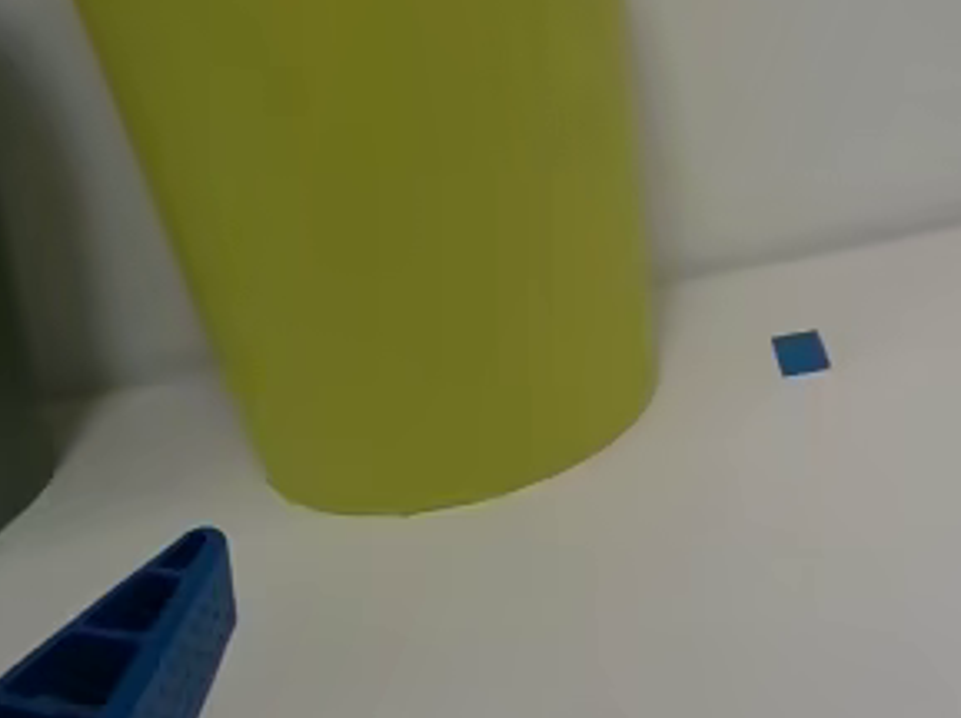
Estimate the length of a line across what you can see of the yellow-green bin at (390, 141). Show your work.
Real size ≈ 17.2 cm
Edge pixels: (150, 200), (639, 116)
Apparent size = √((639 - 150)² + (200 - 116)²) = 496 px
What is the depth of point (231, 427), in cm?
54.8
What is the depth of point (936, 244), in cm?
61.4
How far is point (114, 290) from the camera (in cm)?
60.8
